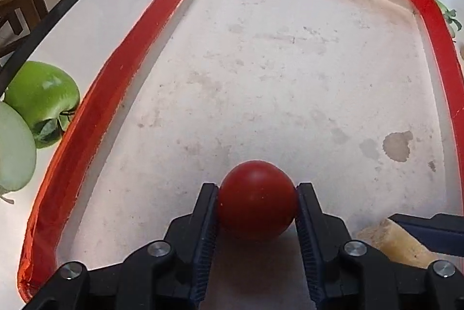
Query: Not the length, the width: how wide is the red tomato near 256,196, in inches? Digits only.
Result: 1.2
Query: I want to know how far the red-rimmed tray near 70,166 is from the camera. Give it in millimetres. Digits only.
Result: 106
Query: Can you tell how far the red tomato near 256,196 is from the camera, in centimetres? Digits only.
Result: 10.3
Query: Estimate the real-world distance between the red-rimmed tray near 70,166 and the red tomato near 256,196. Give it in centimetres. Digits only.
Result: 7.8
